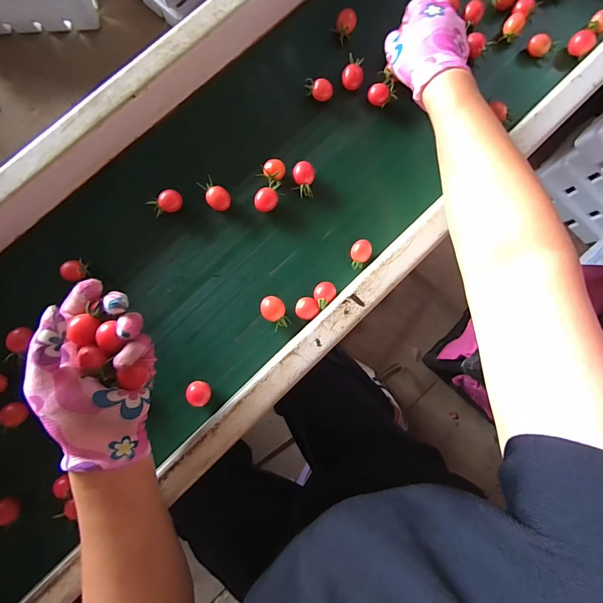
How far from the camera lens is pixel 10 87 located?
95.7 centimetres

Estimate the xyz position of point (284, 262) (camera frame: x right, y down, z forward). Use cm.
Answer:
(-2.0, -4.7, 40.5)

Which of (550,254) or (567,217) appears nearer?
(550,254)

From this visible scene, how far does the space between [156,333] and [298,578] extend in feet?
0.92

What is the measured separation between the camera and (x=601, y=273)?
1.809ft

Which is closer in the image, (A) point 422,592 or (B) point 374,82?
(A) point 422,592

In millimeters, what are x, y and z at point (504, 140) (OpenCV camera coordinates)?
(179, -142, 295)

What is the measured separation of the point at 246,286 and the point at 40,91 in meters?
1.08

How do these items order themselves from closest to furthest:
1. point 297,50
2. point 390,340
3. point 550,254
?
point 550,254 < point 297,50 < point 390,340

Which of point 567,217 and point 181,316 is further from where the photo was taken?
point 567,217

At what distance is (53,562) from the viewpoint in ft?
1.13

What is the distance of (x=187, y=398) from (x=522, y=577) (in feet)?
1.03

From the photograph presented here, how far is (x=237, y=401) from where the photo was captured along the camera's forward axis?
34.1 centimetres

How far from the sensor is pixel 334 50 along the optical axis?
427 mm

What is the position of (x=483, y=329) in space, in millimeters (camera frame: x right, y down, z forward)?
(155, 24, 285)

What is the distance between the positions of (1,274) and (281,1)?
487mm

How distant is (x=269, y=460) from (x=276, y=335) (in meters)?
0.57

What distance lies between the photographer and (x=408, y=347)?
0.97 metres

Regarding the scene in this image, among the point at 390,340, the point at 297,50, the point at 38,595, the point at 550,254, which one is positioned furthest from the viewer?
the point at 390,340

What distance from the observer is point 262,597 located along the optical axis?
10.88 inches

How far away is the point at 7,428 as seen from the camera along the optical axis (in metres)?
0.36

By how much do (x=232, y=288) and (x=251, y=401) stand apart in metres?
0.14

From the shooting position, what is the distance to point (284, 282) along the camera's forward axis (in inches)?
15.87
